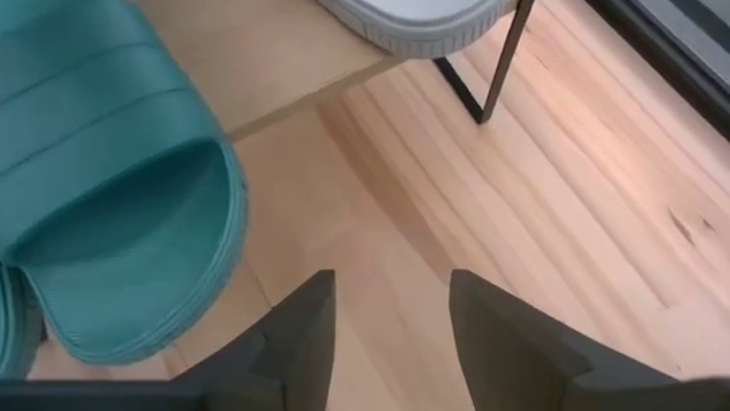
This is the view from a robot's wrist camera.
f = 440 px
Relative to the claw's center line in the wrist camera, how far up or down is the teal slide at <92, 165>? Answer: up 0.013 m
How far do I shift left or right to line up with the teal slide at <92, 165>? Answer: left 0.112 m
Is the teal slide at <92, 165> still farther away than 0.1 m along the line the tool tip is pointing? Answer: no
